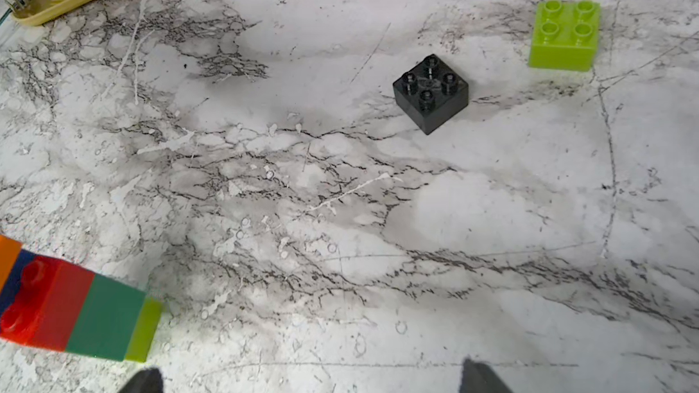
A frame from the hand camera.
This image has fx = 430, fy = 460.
Would a block dropped immediately to the image-left of the black brick near (x=429, y=91) crowd the space between the black brick near (x=429, y=91) and the lime brick near (x=565, y=35)?
=> No.
Project the centers of the black brick near (x=429, y=91) and the lime brick near (x=565, y=35) onto the image's horizontal axis. Which end of the resulting interval, left or right, comes from the black brick near (x=429, y=91)?
=> Left.
